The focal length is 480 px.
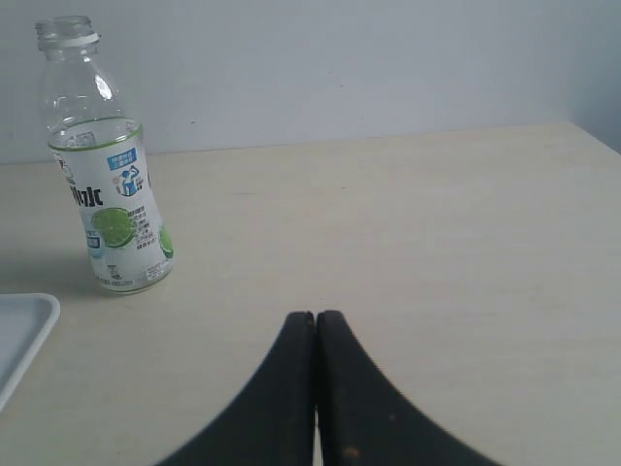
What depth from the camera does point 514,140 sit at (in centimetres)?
67.2

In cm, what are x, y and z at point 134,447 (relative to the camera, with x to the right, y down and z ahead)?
(-11.1, 14.6, 30.6)

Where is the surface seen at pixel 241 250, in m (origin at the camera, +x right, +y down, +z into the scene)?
(-0.070, 0.035, 0.489)

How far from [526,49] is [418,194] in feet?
0.858

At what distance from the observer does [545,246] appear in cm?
45.7

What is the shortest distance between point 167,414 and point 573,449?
0.256m

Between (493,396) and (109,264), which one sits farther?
(109,264)

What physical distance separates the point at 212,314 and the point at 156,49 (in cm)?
38.8

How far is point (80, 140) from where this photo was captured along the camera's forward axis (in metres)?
0.361

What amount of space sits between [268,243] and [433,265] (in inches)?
6.61

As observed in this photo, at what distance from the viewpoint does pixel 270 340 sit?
0.380m

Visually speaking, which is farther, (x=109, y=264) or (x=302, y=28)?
(x=302, y=28)

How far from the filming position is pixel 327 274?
0.445m

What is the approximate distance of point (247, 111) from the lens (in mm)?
679

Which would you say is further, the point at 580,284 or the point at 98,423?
the point at 580,284

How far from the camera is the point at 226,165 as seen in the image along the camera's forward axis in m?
0.666

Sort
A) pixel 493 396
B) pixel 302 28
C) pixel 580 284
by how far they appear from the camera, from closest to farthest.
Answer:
pixel 493 396 < pixel 580 284 < pixel 302 28

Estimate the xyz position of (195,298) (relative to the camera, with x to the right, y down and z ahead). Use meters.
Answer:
(-0.102, 0.073, 0.429)

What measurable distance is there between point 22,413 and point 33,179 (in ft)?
1.360

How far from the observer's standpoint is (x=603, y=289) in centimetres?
40.0

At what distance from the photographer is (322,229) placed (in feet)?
1.680

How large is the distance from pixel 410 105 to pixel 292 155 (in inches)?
7.21

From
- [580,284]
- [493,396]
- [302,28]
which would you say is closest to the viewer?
[493,396]
